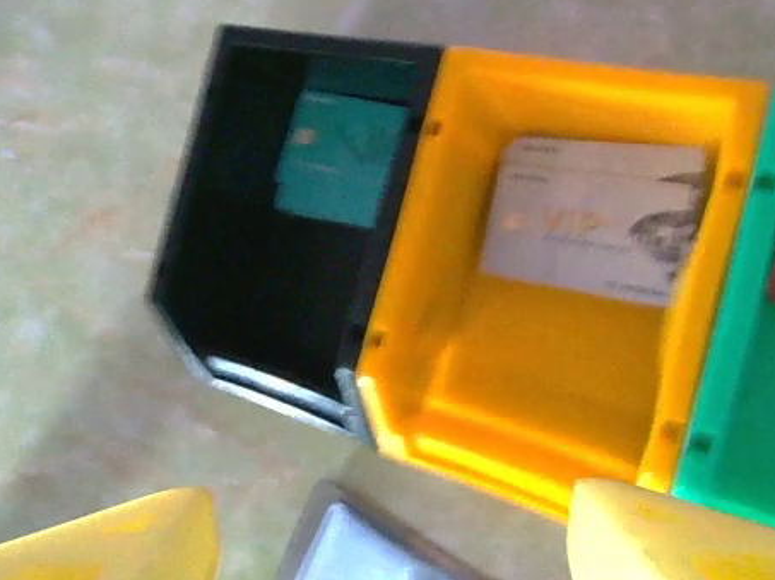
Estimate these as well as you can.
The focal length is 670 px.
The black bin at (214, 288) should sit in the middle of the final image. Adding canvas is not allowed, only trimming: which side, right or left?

right

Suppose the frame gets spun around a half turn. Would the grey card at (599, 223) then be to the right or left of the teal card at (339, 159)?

left

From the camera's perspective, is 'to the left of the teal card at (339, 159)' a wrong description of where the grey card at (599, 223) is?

yes

